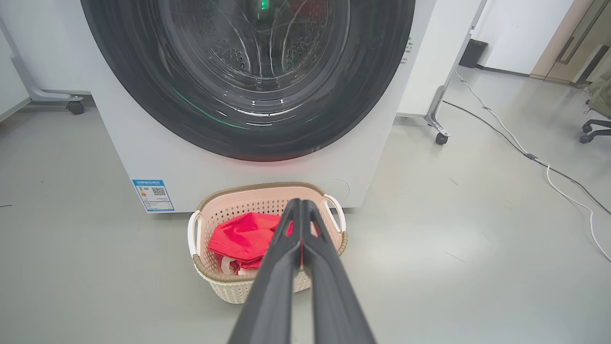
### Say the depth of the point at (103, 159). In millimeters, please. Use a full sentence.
The point at (103, 159) is at a depth of 772 mm.

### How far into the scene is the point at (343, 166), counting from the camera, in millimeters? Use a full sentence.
The camera is separated from the point at (343, 166) by 580 mm.

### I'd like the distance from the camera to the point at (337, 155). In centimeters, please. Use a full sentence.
Seen from the camera, the point at (337, 155) lies at a depth of 55.6 cm.

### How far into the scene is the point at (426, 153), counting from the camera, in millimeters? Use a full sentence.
The point at (426, 153) has a depth from the camera of 1063 mm.

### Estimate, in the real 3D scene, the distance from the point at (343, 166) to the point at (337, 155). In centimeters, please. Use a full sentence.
The straight-line distance between the point at (343, 166) and the point at (337, 155) is 4.1 cm.

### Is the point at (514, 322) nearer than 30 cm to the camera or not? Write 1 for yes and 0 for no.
0

